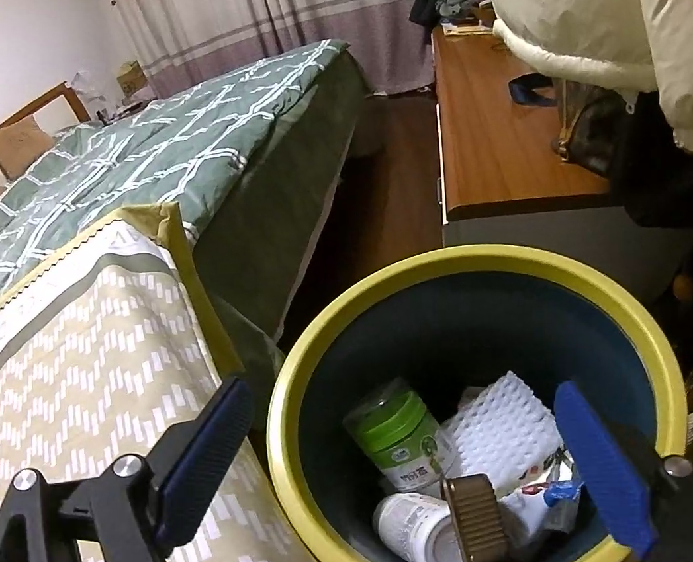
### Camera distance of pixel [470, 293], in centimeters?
28.2 centimeters from the camera.

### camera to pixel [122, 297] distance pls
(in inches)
Somewhere near 10.5 inches.

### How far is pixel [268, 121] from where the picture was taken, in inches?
It's roughly 42.9 inches from the lens.

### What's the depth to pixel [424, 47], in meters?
Close to 2.363 meters.

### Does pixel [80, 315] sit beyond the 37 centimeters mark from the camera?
No

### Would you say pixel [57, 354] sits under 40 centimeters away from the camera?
Yes

